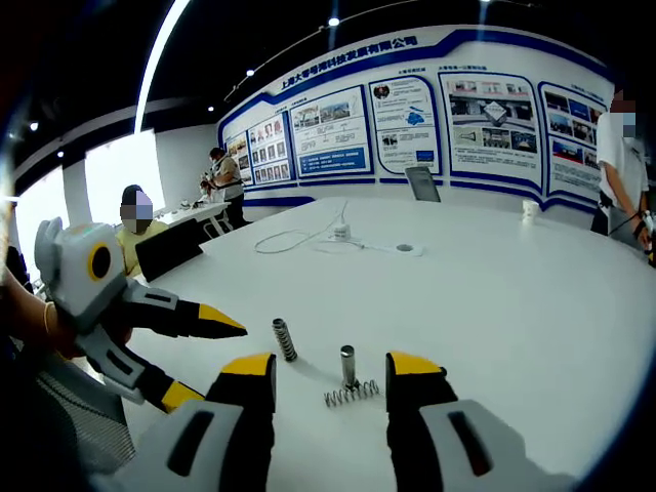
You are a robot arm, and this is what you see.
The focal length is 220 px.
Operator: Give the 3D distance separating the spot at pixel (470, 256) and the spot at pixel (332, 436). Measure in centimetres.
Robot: 42.5cm.
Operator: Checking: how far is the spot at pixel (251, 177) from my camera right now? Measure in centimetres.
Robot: 365.7cm.
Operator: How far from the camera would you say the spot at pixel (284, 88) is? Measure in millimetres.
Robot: 2404mm.
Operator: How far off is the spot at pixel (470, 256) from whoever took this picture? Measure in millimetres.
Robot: 397mm.
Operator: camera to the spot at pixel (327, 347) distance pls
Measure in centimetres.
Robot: 24.1cm.
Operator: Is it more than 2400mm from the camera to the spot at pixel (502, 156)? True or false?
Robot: False.
